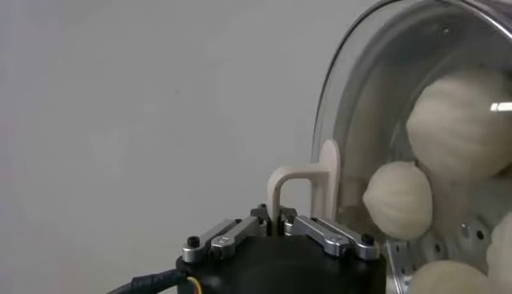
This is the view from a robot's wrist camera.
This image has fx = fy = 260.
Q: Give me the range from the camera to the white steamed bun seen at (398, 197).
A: 249 millimetres.
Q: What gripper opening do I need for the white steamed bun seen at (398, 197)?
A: 61 millimetres.
